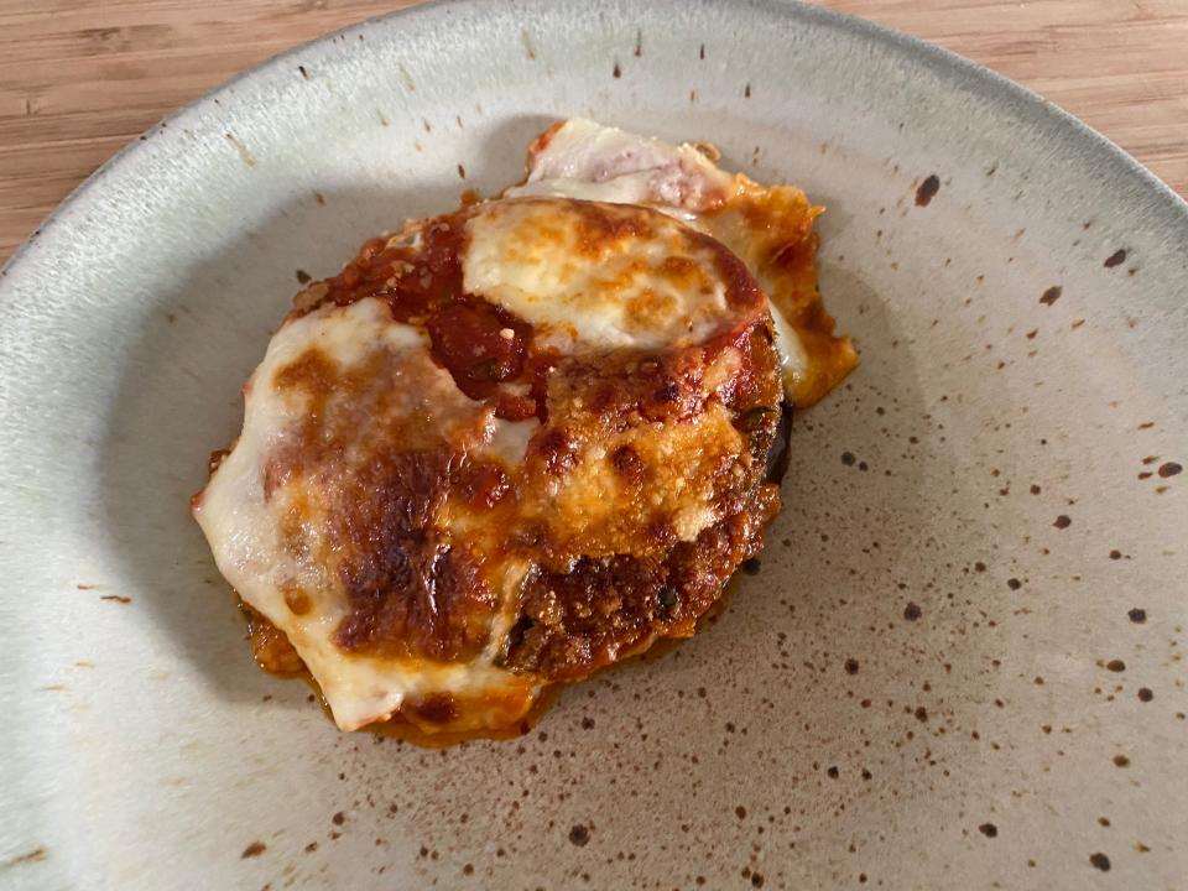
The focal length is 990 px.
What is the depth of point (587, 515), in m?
0.17
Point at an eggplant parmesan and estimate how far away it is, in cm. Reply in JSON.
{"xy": [520, 432], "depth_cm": 17.4}
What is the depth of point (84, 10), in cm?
25.3
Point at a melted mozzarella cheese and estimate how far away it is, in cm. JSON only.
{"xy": [287, 571], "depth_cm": 17.4}
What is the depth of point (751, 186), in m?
0.21
